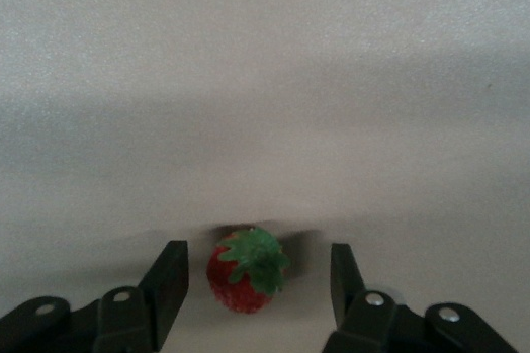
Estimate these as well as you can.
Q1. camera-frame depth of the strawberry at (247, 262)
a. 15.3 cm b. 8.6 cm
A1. a. 15.3 cm

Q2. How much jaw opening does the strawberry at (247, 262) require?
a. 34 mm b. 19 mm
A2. a. 34 mm

